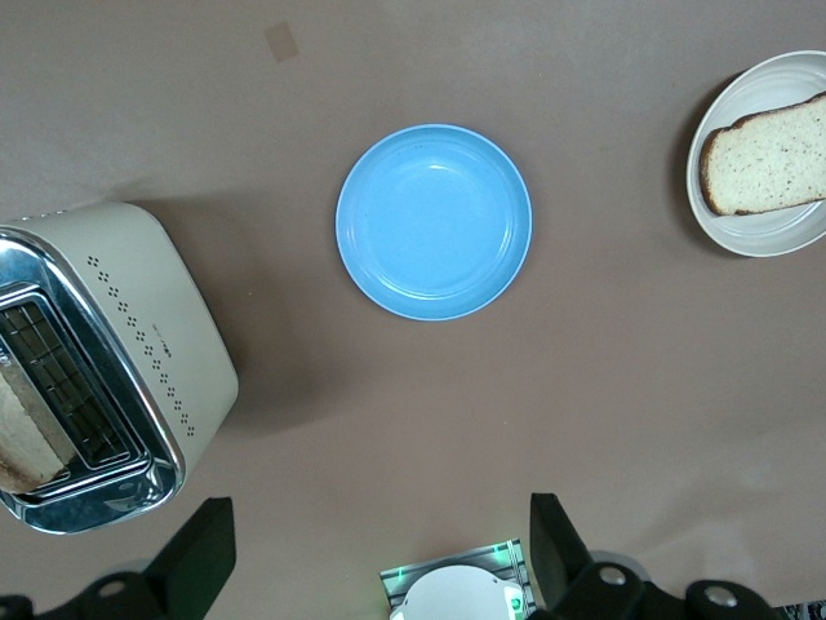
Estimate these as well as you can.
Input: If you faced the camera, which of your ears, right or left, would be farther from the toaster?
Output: Left.
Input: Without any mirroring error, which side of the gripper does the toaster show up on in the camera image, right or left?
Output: Left.
